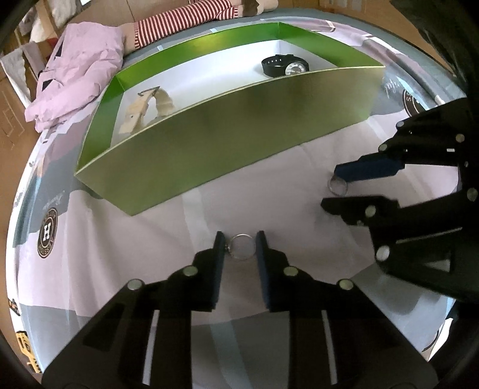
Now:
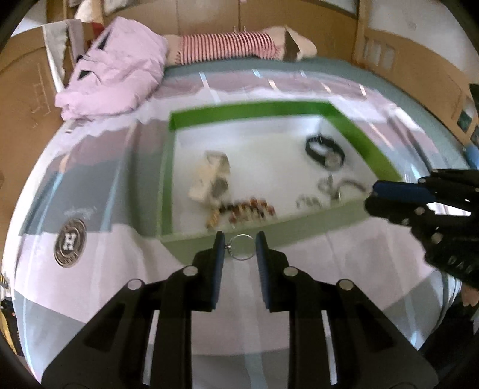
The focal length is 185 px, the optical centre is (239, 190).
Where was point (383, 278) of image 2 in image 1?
[396, 194]
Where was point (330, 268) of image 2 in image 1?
[316, 185]
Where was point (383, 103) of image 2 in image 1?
[356, 32]
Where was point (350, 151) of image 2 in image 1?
[314, 60]
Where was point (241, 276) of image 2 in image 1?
[192, 213]
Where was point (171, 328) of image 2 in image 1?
on the gripper
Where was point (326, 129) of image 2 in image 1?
[285, 50]
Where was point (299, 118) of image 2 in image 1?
[251, 46]
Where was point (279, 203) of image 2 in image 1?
hidden
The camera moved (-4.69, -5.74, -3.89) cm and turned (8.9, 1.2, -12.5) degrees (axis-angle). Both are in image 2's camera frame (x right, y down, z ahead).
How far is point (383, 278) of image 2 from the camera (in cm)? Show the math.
Same point in image 1: (396, 194)
Lens distortion: too large to triangulate
Estimated depth ~ 15.6 cm
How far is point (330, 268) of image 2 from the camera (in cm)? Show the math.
Same point in image 1: (316, 185)
Lens distortion: too large to triangulate
Estimated depth ~ 17.4 cm
